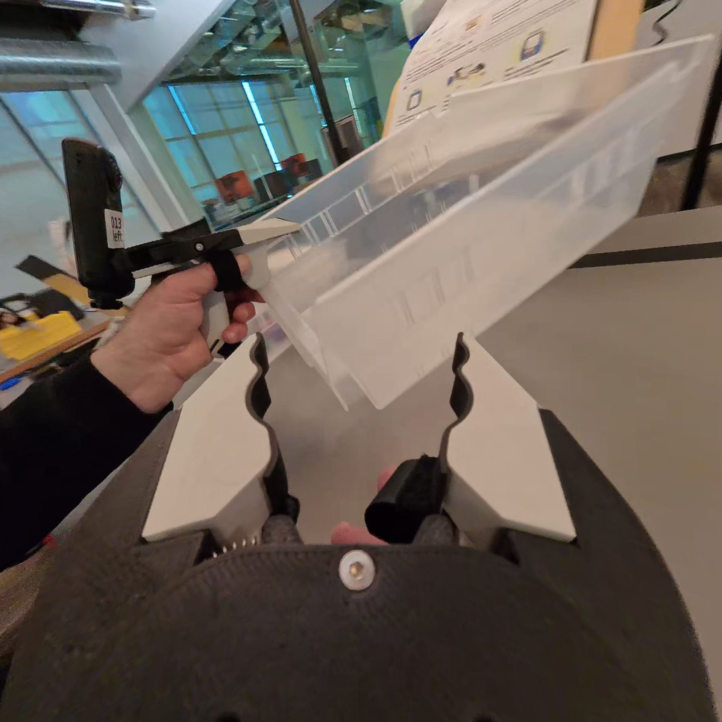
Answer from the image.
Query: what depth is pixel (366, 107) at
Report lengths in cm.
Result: I'd say 473.1 centimetres.
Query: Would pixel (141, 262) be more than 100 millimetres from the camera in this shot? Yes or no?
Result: Yes.
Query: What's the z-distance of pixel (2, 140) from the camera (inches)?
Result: Roughly 135.8 inches from the viewpoint.
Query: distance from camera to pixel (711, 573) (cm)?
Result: It's about 14.6 centimetres away.
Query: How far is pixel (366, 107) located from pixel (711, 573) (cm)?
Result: Looks like 612.3 centimetres.
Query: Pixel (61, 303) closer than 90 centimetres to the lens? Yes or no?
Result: No.
